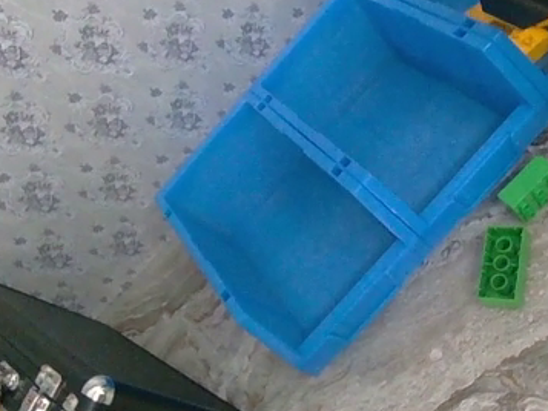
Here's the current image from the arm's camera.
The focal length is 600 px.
[request] What's the camera's distance to the black case @ (92, 408)?
[A] 40.5 cm
[B] 25.4 cm
[C] 15.9 cm
[reply] [A] 40.5 cm
[request] camera to the surface at (283, 401) distance pls
[A] 25.9 cm
[B] 56.9 cm
[C] 125.1 cm
[reply] [B] 56.9 cm
[request] Determine whether the surface at (8, 3) is located at a distance greater than 120 cm from the camera.
[A] No
[B] Yes
[reply] [A] No
[request] Quick one: the surface at (415, 62) nearer the lens than the surface at (355, 393)?
[A] No
[B] Yes
[reply] [A] No
[request] At what distance from the camera does the surface at (109, 106) appear?
[A] 140.4 cm
[B] 65.2 cm
[reply] [B] 65.2 cm
[request] How far does the surface at (247, 101) lie from the point of view of this shot?
[A] 61.2 cm
[B] 43.4 cm
[C] 86.3 cm
[D] 121.7 cm
[reply] [A] 61.2 cm
